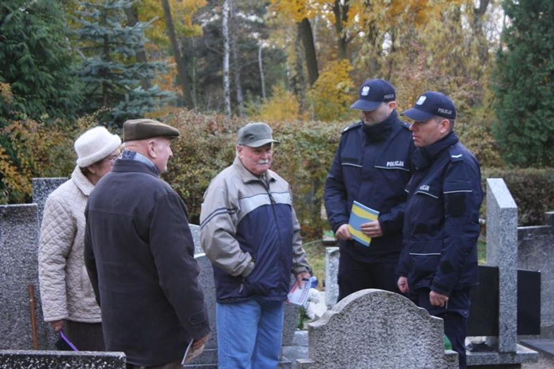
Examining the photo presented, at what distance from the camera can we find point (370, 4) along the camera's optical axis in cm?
2095

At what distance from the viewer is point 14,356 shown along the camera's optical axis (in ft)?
8.18

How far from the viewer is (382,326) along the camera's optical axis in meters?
3.78

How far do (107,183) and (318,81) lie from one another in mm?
18884

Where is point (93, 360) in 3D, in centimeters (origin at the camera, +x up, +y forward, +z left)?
(-61, 257, 63)

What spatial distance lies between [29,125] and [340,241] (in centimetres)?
723

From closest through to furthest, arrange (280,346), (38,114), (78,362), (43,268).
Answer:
1. (78,362)
2. (43,268)
3. (280,346)
4. (38,114)

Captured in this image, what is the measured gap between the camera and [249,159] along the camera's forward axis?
4.76 metres

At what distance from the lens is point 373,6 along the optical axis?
816 inches

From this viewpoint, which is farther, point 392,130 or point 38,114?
point 38,114

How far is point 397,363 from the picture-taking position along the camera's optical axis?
12.6 ft

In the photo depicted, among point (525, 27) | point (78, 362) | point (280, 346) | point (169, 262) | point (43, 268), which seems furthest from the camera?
point (525, 27)

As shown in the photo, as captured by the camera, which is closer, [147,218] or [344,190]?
[147,218]

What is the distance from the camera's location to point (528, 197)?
1316 centimetres

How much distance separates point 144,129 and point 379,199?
6.65ft

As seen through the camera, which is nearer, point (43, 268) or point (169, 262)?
point (169, 262)

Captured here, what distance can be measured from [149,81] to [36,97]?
621 cm

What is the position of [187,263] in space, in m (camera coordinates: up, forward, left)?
(-0.38, 3.60, 0.43)

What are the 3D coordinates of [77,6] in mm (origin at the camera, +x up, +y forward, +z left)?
(4812, 20188, 5362)

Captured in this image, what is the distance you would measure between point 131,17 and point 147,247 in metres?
19.7

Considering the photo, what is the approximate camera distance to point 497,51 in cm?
1529

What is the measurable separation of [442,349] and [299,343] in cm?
258

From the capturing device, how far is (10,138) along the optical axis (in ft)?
37.8
